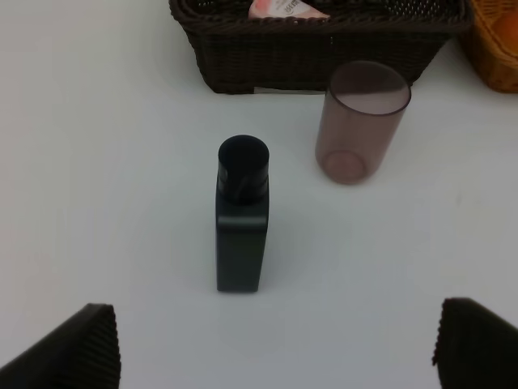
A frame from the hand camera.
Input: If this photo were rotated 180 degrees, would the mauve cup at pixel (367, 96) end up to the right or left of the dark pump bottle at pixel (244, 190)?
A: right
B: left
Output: B
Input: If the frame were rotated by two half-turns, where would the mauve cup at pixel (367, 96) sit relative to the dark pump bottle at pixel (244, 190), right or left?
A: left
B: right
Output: B
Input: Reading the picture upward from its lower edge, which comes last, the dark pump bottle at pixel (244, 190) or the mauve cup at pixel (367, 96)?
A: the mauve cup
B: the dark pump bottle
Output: A
